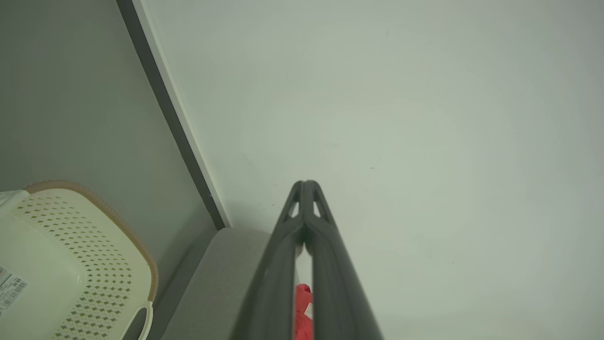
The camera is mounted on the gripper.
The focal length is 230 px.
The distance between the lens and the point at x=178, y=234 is 27.9 in.
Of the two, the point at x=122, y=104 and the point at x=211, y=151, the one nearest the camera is the point at x=122, y=104.
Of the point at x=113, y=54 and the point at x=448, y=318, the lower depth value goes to the point at x=113, y=54.
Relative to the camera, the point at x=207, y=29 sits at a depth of 20.3 in.
